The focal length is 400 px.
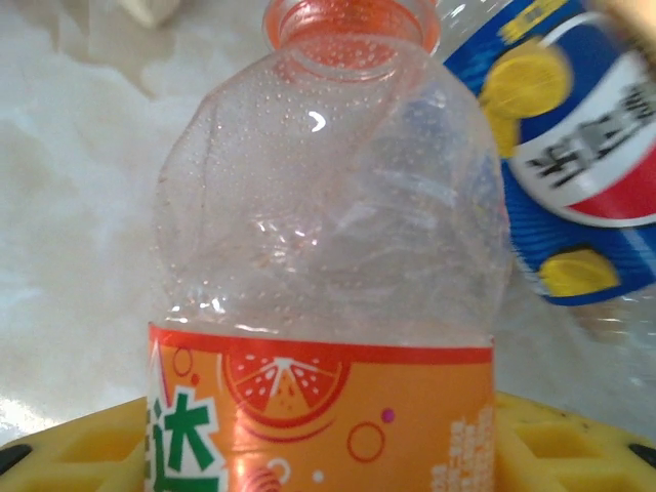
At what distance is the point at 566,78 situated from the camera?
96 millimetres

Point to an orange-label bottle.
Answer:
(328, 308)

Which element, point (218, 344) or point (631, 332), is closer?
point (218, 344)

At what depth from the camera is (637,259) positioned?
10.1cm

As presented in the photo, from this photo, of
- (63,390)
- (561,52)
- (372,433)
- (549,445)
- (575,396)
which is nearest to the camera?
(372,433)

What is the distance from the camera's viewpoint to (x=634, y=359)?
0.514 feet

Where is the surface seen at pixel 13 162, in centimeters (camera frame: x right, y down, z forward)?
(-10.1, -2.8, 12.8)

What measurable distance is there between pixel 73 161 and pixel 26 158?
0.01m

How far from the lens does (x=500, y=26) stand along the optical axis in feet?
0.32

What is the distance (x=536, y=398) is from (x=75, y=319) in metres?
0.16

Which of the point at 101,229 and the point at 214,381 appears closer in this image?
the point at 214,381

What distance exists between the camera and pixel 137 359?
0.420ft

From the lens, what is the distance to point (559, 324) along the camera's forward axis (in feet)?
0.50

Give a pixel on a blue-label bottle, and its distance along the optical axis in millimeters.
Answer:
(574, 155), 98 millimeters

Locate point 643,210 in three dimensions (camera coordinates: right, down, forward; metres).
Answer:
(0.077, -0.010, 0.097)

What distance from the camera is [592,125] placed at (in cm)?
9.6

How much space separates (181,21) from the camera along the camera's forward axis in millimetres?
141

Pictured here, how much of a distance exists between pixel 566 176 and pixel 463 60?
0.04 m

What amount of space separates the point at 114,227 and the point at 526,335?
0.15 m
